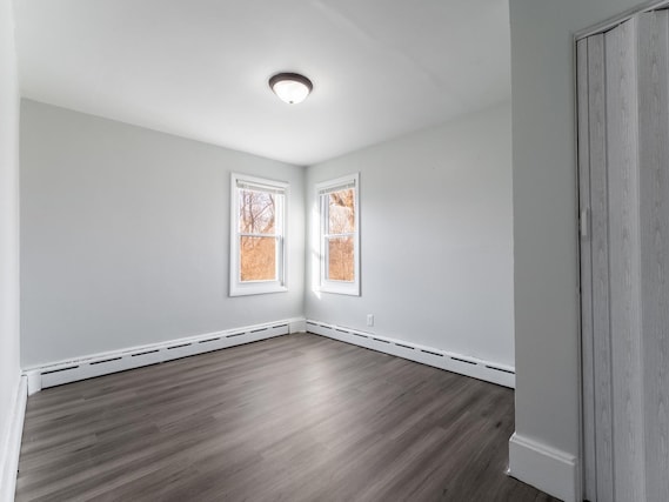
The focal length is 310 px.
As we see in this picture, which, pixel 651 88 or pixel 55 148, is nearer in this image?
pixel 651 88

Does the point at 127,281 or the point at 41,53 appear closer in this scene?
the point at 41,53

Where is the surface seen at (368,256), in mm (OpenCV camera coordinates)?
(446, 77, 3950)

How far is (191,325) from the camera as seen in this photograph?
3.71 meters

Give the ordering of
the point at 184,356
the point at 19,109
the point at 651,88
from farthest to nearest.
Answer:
the point at 184,356, the point at 19,109, the point at 651,88

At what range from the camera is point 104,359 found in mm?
3119

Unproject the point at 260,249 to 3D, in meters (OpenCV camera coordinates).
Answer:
(-1.03, -0.01, 4.44)

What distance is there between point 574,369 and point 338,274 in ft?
10.6

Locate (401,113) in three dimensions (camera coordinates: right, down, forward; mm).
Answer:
(666, -1348, 3026)

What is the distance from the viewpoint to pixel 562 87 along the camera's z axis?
1.45m

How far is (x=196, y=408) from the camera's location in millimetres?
2403

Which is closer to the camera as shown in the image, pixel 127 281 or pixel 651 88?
pixel 651 88

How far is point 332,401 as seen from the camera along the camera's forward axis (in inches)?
96.9

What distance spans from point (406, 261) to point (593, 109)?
2.32m

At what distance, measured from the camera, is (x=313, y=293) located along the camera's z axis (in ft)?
15.3

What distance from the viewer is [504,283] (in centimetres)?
276

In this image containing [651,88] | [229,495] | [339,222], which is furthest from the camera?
[339,222]

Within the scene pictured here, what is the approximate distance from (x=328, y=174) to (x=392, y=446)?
11.4 feet

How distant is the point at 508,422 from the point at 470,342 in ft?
3.05

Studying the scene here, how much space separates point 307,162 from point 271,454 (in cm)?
375

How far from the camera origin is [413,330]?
11.3ft

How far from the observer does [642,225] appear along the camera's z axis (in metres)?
1.25

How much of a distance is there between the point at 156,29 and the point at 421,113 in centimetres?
221
